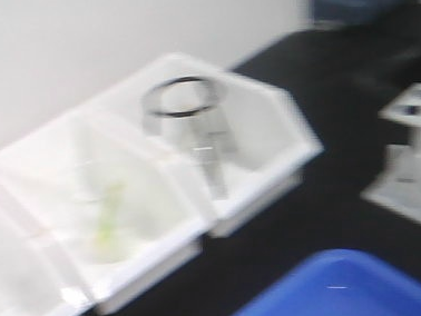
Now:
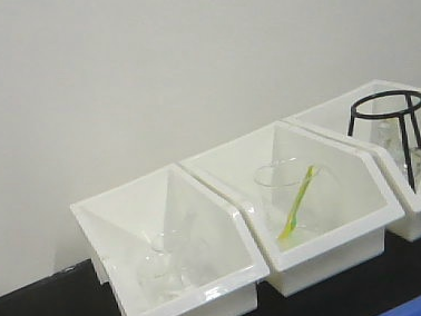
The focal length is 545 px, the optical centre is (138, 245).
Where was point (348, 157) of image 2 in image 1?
[146, 167]
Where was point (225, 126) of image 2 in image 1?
[22, 113]
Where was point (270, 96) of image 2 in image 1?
[67, 75]
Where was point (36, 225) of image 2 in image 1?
out of view
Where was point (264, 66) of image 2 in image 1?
[55, 43]
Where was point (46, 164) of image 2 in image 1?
out of view
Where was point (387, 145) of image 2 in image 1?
[186, 136]
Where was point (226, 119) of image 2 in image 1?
[22, 106]
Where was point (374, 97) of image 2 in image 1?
[170, 85]
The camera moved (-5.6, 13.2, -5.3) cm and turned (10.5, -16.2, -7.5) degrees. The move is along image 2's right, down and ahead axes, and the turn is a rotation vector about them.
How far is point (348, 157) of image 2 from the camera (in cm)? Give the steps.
In image 1: (146, 167)
Lens distortion: small
Corrected for the turn = (146, 167) rotated by (-10.5, 16.2, 7.5) degrees = (308, 279)
Parallax in y = 279 - 157 = 122 px
Pixels from centre = 279 - 245 = 34 px
Depth = (focal length * move down - pixels from centre * move ahead) / parallax = (545 * 13.2 - 34 * (-5.3)) / 122 = (7194 - (-180.2)) / 122 = 7374.2 / 122 = 60.4 cm
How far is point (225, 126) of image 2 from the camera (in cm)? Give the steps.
In image 1: (22, 113)
Lens distortion: small
Corrected for the turn = (22, 113) rotated by (-10.5, 16.2, 7.5) degrees = (190, 214)
Parallax in y = 214 - 126 = 88 px
Pixels from centre = 214 - 245 = -31 px
Depth = (focal length * move down - pixels from centre * move ahead) / parallax = (545 * 13.2 - (-31) * (-5.3)) / 88 = (7194 - 164.3) / 88 = 7029.7 / 88 = 79.9 cm
